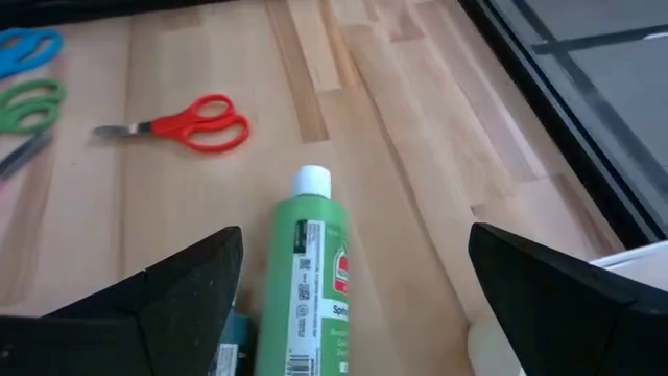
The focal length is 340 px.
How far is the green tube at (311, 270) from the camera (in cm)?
19.3
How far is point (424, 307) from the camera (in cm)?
22.3
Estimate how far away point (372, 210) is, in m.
0.255
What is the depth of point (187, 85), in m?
0.308
